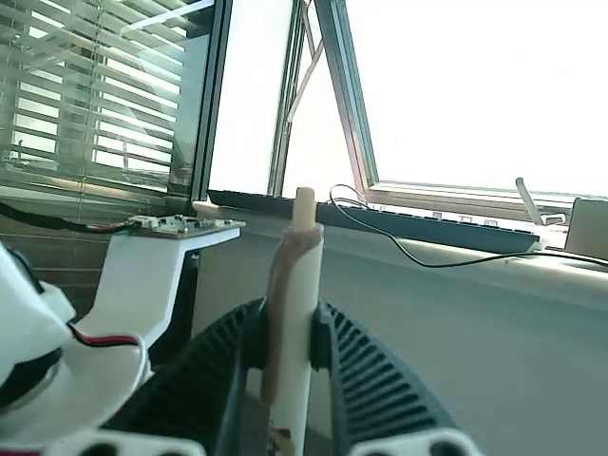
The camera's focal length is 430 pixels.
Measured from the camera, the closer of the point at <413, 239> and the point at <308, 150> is the point at <413, 239>.
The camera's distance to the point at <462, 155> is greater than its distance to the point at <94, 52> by 24.0 cm.
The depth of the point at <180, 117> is 73.5 cm.
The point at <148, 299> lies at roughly 15.7 cm from the camera.
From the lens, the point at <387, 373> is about 9.4 cm away.
